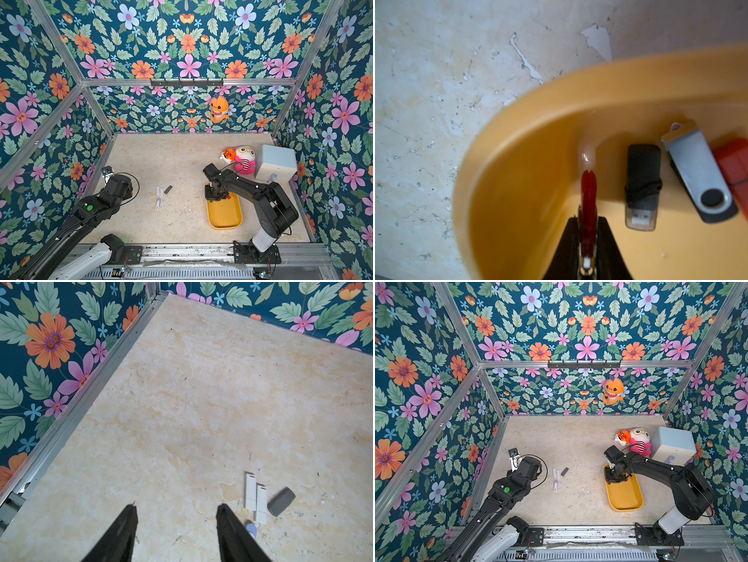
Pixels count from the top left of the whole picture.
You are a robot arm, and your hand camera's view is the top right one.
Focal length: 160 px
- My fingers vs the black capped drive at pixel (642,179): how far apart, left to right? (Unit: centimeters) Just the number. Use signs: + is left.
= -3.5
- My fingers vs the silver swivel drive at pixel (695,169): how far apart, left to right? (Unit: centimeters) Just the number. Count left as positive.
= -5.7
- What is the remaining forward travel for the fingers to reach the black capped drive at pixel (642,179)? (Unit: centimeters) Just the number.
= 0.8
